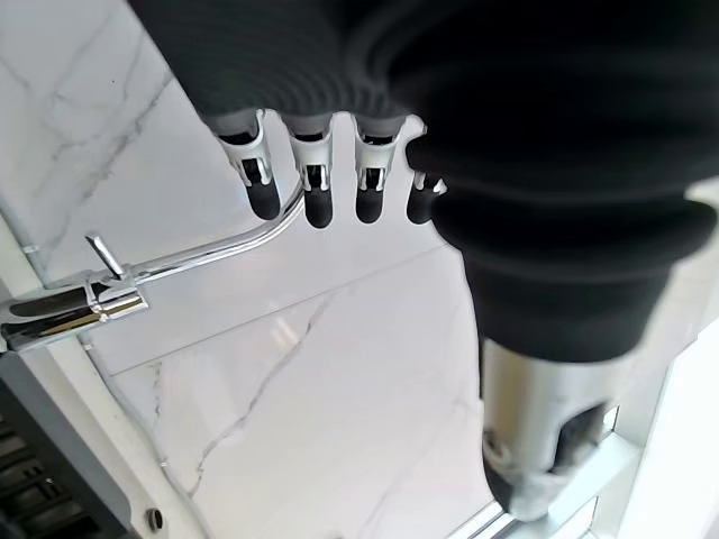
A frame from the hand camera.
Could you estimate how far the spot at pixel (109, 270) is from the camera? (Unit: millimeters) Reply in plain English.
The spot at pixel (109, 270) has a depth from the camera of 307 millimeters.
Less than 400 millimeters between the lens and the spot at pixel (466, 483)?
No
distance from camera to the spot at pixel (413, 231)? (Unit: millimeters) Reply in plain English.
The depth of the spot at pixel (413, 231) is 609 millimeters.
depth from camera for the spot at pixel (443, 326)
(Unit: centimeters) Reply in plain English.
The estimated depth of the spot at pixel (443, 326) from the camera is 71.8 centimeters.
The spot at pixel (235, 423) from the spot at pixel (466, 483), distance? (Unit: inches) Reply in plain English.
The vector from the spot at pixel (235, 423) to the spot at pixel (466, 483) has a length of 27.4 inches.
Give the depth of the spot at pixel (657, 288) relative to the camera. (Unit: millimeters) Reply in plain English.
From the lens, the spot at pixel (657, 288) is about 55 millimeters away.
